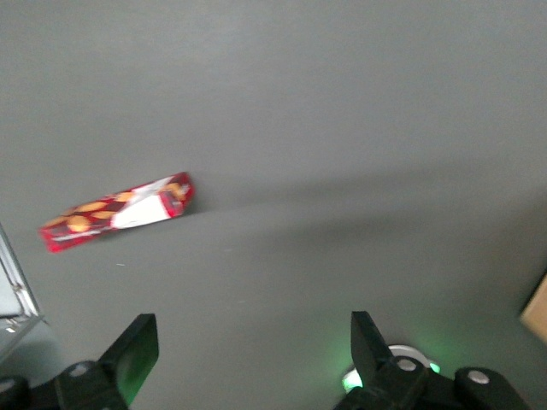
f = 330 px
Prompt: Give the depth of point <138, 99> relative to the camera.
Response: 20.6 in.

Prompt: Measure the straight-line distance from point <274, 374> to point <138, 99>.
Response: 23.7 in.

Prompt: Out of point <126, 57> and point <473, 359>, which is closer in?
Response: Point <126, 57>.

Prompt: What's the depth of point <274, 374> in this frame?
Response: 27.9 in.

Prompt: Point <126, 57> and point <383, 325>: distance?
Response: 26.3 in.

Prompt: How far is it from point <428, 334> over to point <136, 272>?
Response: 23.5 in.

Prompt: Tell me the distance between the camera and point <136, 272>.
Response: 24.6 in.

